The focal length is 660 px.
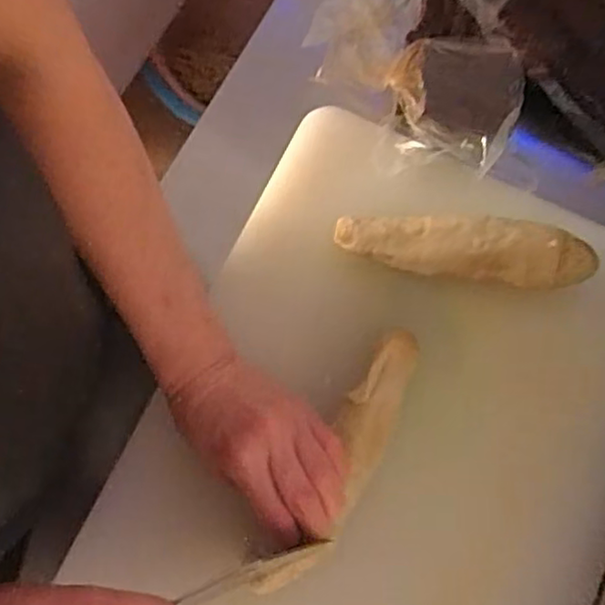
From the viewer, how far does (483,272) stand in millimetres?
452

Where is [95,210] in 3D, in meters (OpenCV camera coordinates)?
(-0.107, -0.047, 0.344)

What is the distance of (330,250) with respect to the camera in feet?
1.56

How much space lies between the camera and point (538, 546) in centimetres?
43.4

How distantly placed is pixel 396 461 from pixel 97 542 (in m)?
0.20

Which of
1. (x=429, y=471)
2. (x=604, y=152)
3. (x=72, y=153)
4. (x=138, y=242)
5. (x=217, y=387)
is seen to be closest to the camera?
(x=72, y=153)

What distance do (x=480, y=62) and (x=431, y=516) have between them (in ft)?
1.03

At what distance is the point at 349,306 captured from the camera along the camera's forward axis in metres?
0.47

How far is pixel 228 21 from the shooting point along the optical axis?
1.23 metres

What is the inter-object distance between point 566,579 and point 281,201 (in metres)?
0.32

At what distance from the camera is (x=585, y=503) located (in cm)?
44.3

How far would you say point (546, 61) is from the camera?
18.85 inches

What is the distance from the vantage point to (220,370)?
409 mm

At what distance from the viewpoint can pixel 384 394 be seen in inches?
16.47

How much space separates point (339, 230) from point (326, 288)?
0.05 m

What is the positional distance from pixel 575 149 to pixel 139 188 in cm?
33.9

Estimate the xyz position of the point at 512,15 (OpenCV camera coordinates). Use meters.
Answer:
(0.153, -0.208, 0.478)

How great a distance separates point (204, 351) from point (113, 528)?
124mm

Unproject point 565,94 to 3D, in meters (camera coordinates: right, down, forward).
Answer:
(0.194, -0.154, 0.484)

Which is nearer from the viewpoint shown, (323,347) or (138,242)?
(138,242)

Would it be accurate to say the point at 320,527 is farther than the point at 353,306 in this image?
No

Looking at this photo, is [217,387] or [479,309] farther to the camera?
[479,309]

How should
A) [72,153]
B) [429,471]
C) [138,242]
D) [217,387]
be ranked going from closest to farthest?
[72,153]
[138,242]
[217,387]
[429,471]
